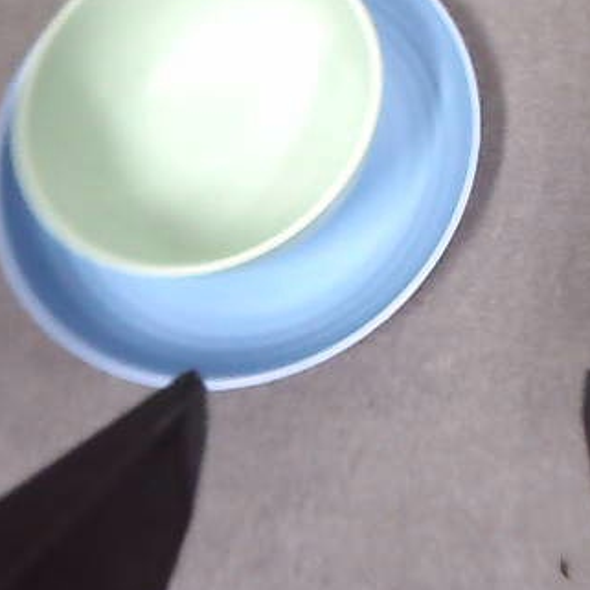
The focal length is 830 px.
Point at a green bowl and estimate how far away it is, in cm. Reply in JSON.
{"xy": [199, 98], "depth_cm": 36.8}
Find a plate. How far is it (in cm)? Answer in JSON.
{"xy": [260, 320], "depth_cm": 32.6}
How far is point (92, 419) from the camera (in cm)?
32.2
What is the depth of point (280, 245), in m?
0.29
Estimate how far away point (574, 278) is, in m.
0.32
